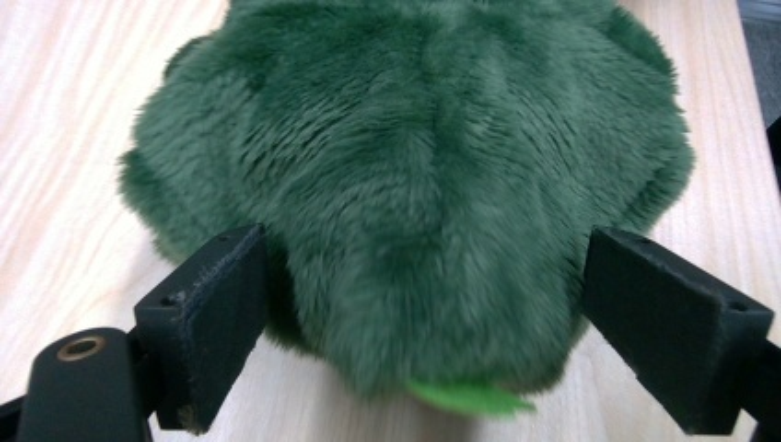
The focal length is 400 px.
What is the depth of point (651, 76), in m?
0.10
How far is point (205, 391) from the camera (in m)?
0.07
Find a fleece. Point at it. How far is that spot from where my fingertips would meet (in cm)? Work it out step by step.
Where the fingertips would meet: at (424, 247), depth ≈ 11.4 cm
Fleece: at (430, 133), depth ≈ 8.6 cm
Ahead = object depth − fingertip depth = 8.6 − 11.4 = -2.8 cm
Right of the fingertips ≈ -0.1 cm
Down from the fingertips ≈ -2.6 cm
Straight-line distance = √(ahead² + right² + down²) = √((-2.8)² + (-0.1)² + (-2.6)²) = 3.8 cm
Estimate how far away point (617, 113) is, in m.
0.10
